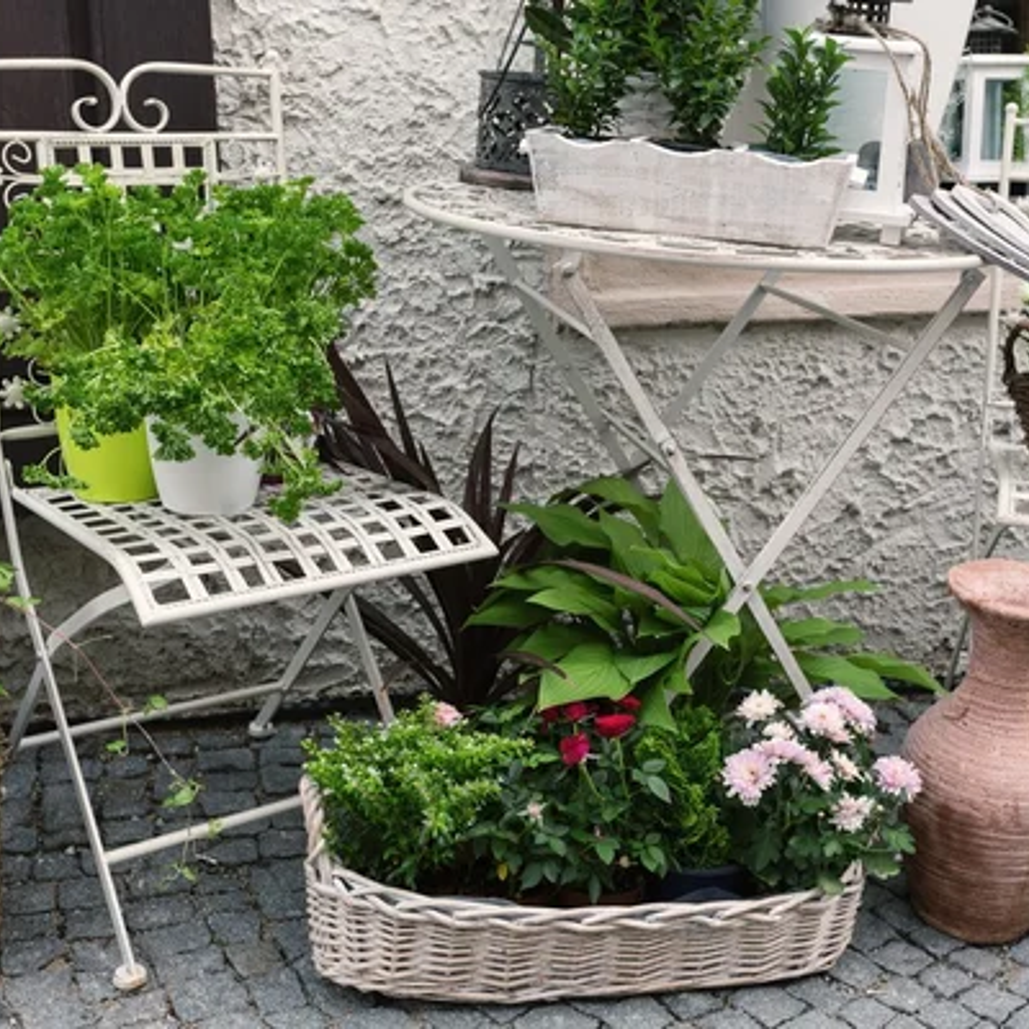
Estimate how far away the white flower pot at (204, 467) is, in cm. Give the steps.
Edge pixels: (146, 440), (260, 480)
Actual span ≈ 18.5 cm
Apparent span = √((260 − 146)² + (480 − 440)²) = 121 px
Focal length ≈ 1590 px
Distance from the camera = focal length × actual span / apparent span = 1590 × 18.5 / 121 = 243.1 cm
